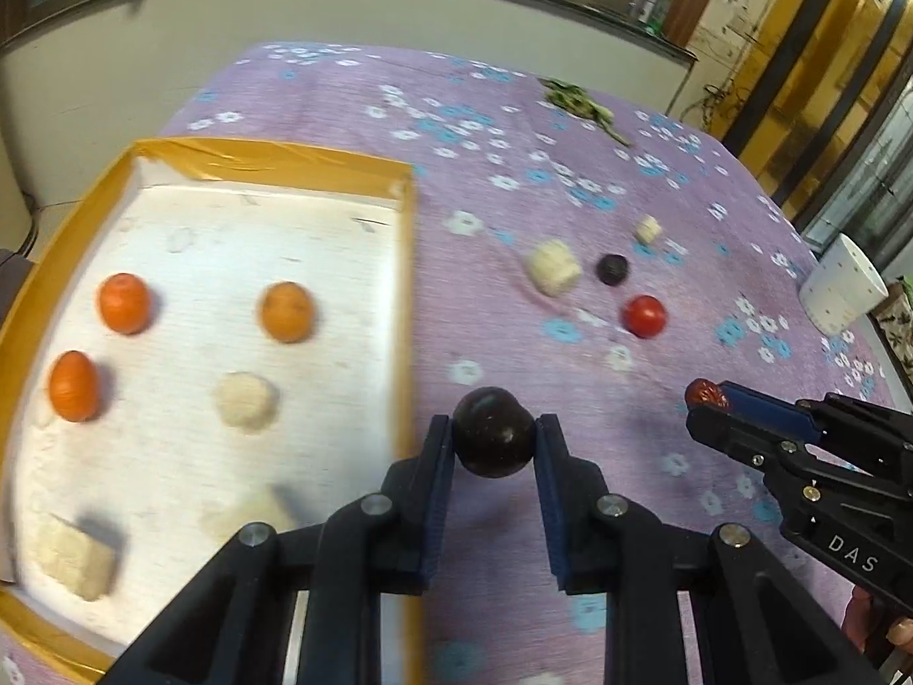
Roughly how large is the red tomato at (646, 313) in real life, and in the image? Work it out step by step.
Real size: about 2.9 cm
Opposite edges: (633, 333), (656, 298)
Size in the image = sqrt((656 - 633)^2 + (333 - 298)^2) = 42 px
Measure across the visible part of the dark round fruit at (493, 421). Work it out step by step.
Real size: about 2.8 cm
Opposite edges: (493, 387), (493, 478)
Size in the image = 478 - 387 = 91 px
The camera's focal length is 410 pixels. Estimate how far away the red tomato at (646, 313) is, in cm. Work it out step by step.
Depth = focal length * real size / size in the image = 410 * 2.9 / 42 = 28.3 cm
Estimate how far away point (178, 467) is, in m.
0.139
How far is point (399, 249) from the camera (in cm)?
26.3
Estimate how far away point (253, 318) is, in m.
0.199
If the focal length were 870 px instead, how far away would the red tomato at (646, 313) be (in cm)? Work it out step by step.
Depth = focal length * real size / size in the image = 870 * 2.9 / 42 = 60.1 cm
